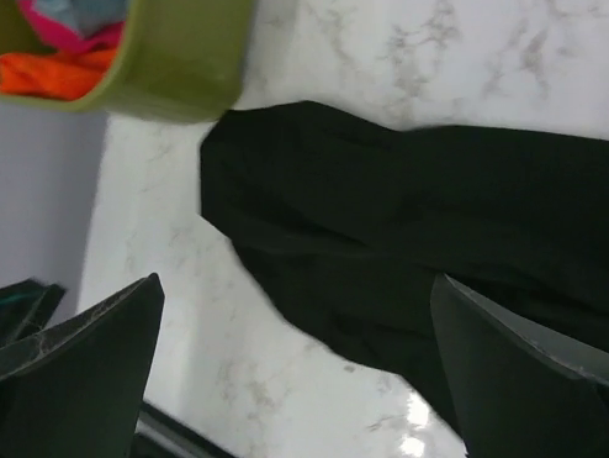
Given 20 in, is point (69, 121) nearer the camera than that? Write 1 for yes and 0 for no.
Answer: 0
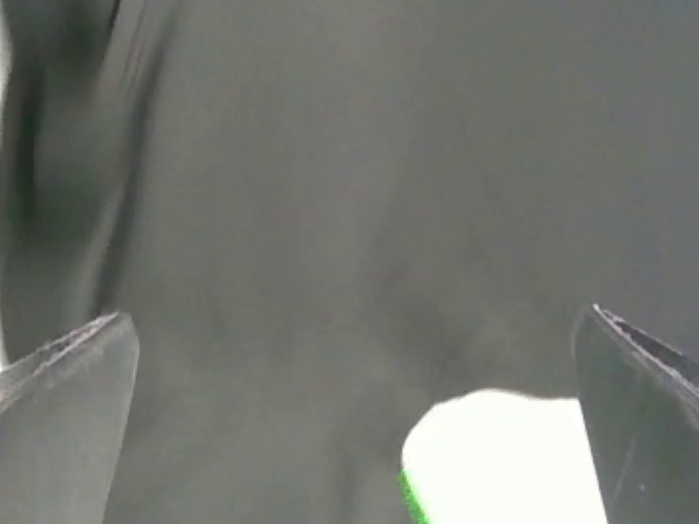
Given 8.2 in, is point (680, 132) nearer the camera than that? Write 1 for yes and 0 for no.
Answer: 0
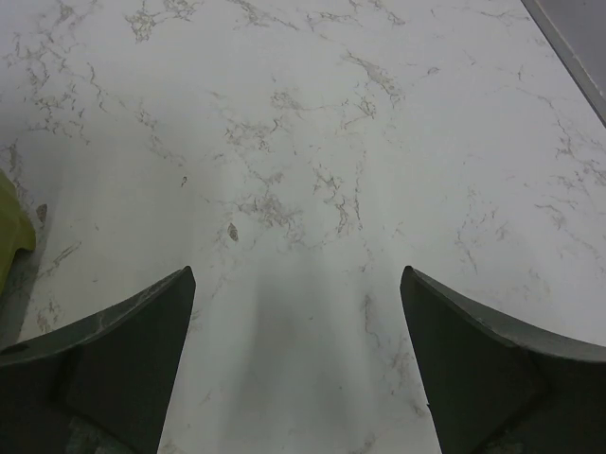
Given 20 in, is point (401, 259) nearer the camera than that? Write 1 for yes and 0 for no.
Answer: 1
